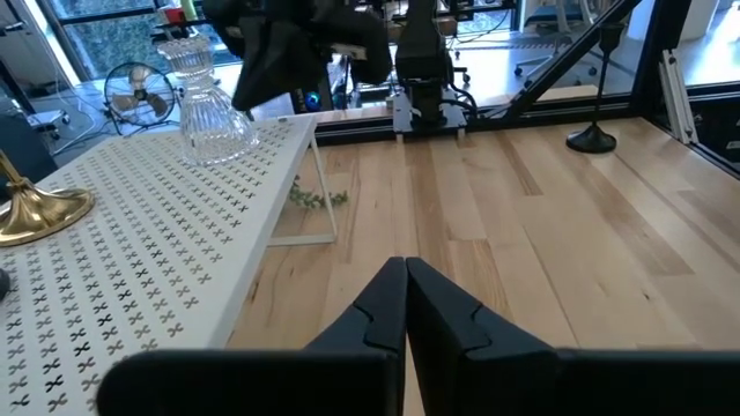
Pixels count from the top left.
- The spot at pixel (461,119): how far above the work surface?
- 2.7cm
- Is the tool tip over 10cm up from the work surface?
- yes
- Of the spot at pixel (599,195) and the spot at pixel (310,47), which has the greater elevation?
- the spot at pixel (310,47)
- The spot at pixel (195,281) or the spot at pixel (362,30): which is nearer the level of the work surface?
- the spot at pixel (195,281)
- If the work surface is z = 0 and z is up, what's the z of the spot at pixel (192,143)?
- 17.3cm
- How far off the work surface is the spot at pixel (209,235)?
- 15.7cm
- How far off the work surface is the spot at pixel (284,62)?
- 22.4cm
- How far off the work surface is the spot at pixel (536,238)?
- 0.0cm
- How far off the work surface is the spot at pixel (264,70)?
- 22.1cm
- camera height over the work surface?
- 28.5cm
